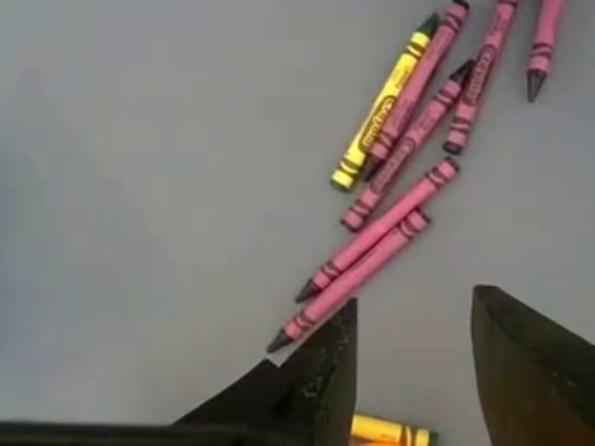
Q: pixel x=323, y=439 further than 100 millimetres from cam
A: no
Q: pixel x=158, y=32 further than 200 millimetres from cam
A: yes
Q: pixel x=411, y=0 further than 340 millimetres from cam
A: no
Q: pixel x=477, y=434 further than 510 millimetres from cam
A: no
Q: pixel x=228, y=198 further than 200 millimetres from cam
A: yes
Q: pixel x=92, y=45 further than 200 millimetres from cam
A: yes
